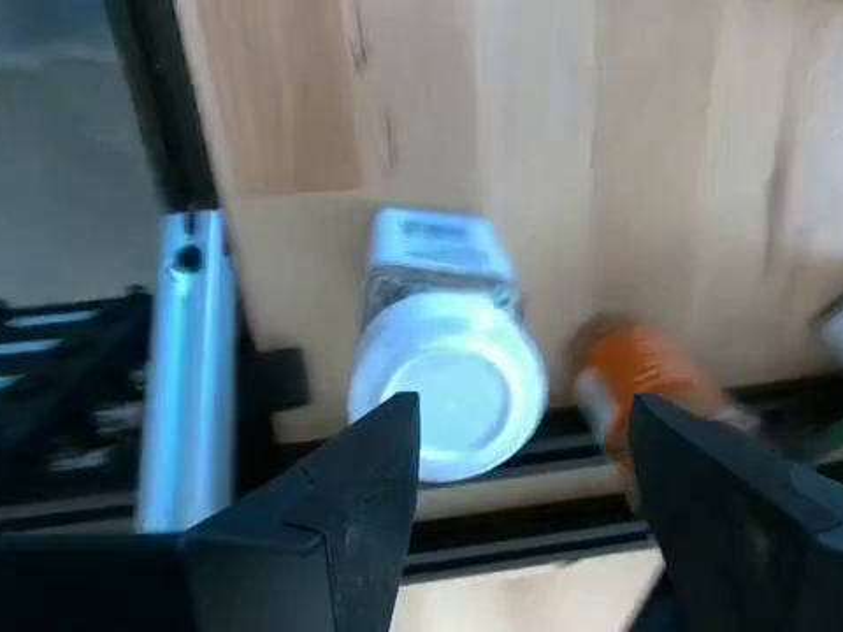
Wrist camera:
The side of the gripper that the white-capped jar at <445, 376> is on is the left.
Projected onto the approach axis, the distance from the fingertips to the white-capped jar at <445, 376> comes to 23 mm.
